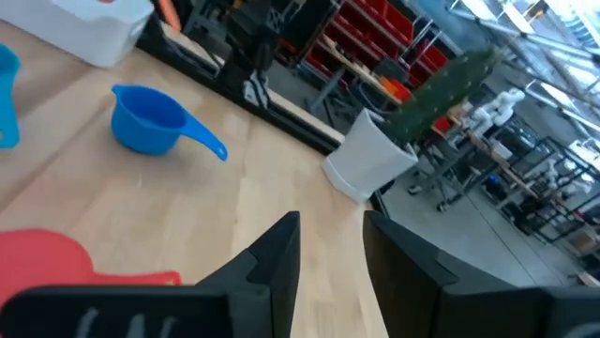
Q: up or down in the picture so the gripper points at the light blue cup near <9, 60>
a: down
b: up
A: b
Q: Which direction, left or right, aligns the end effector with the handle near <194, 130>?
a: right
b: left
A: b
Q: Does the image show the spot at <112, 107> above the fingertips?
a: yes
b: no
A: a
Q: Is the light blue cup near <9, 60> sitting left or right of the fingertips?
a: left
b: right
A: a
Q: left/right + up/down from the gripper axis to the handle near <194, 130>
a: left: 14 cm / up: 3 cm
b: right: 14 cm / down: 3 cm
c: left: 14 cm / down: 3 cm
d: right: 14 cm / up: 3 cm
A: c
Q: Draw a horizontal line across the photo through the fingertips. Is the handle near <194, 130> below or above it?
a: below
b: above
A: b
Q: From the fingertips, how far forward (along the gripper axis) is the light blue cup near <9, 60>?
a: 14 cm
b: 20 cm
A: b
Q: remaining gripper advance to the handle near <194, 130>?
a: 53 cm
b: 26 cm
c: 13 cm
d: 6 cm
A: b
